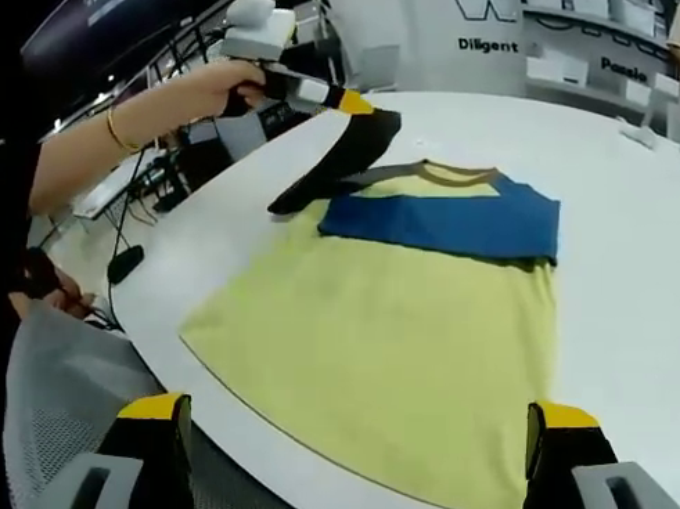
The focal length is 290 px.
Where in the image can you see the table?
(670,282)

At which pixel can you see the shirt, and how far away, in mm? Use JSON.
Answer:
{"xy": [406, 352], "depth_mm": 226}

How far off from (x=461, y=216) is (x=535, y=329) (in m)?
0.175

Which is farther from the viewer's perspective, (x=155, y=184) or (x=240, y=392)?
(x=155, y=184)

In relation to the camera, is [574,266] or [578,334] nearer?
[578,334]

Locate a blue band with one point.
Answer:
(449, 219)

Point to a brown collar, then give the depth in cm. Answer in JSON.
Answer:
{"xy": [456, 173], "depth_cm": 42.4}

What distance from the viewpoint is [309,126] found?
2.831ft

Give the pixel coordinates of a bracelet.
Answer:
(112, 133)

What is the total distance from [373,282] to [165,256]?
38.8 cm

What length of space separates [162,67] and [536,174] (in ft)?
21.667

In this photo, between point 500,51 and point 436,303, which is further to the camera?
point 500,51

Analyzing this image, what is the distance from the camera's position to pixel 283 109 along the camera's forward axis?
217.5 centimetres

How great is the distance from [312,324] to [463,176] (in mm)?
321

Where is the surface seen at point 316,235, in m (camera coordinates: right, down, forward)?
(-0.031, -0.024, 0.380)

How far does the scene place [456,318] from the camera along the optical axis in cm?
23.7

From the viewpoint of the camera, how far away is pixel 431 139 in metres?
0.569

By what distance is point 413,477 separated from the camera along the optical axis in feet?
0.487

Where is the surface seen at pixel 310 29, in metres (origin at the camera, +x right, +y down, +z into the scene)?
(-0.394, -2.778, 2.814)

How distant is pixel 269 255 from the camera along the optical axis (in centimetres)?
37.3

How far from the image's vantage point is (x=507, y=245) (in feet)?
0.908

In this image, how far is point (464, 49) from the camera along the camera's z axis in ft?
6.285
